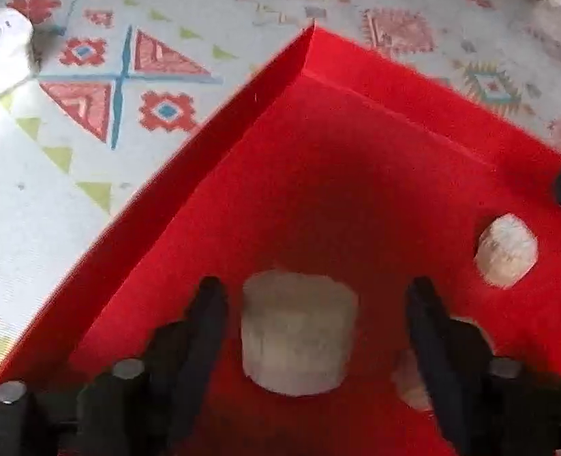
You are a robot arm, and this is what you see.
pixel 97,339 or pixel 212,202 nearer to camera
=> Pixel 97,339 is closer to the camera.
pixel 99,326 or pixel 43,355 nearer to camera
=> Pixel 43,355 is closer to the camera.
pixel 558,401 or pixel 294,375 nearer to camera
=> Pixel 558,401 is closer to the camera.
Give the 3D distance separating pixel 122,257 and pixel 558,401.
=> approx 137 millimetres
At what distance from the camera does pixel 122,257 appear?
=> Maybe 142 millimetres.
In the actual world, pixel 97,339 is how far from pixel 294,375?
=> I'd say 71 millimetres.
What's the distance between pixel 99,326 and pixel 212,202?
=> Around 71 millimetres.
